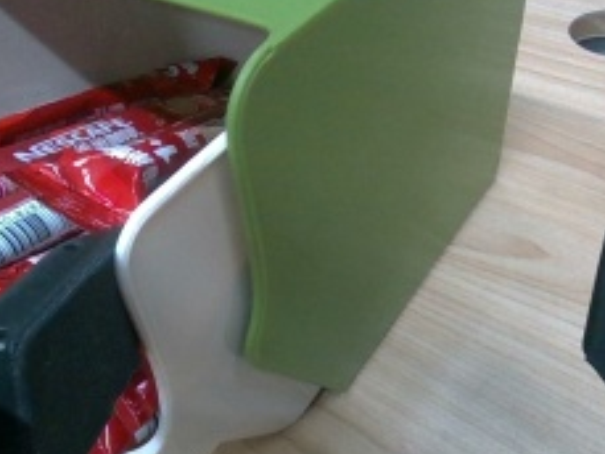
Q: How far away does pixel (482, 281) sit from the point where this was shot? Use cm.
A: 21.1 cm
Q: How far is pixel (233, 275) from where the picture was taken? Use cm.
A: 11.3 cm
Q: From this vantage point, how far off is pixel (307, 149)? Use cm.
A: 11.1 cm
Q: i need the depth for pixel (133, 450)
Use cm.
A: 11.3 cm
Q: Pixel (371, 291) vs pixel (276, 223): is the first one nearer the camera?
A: no
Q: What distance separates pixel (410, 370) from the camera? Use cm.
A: 19.1 cm
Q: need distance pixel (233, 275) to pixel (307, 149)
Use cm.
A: 2.9 cm
